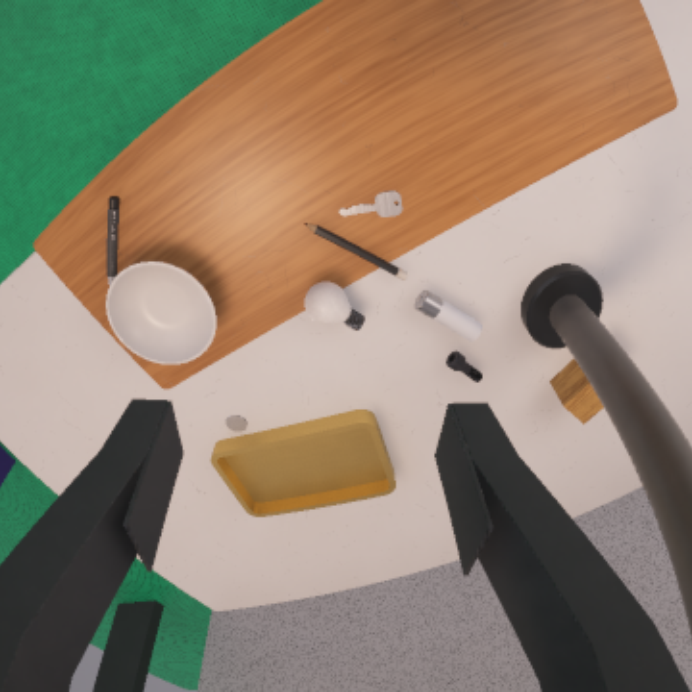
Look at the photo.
**Gripper fingertips — closer to the bulb at (x=331, y=306) or the bolt at (x=462, y=364)? Reply in plain English.**
Closer one's the bulb.

**To center the gripper on the pen at (x=112, y=237), go left or right? Reply in plain English.**
Left, no doubt.

**Tell me the along-axis distance from the gripper's tips to the key at (x=379, y=206). Reply in plain English.**
About 0.302 metres.

**In which lateral direction, left or right, does the coin at (x=237, y=423) sit relative to the gripper? Reply in plain English.**
The answer is left.

**How far are the gripper fingertips from the bowl at (x=160, y=312)? Reply in plain English.**
The gap is 0.370 metres.

**Which is nearer to the fingers' tips: the point at (x=320, y=312) or the point at (x=250, y=346)? Reply in plain English.**
The point at (x=320, y=312), it's closer.

**So how far away from us is the coin at (x=237, y=423) in this picture? Reply in plain English.**
Somewhere near 0.526 metres.

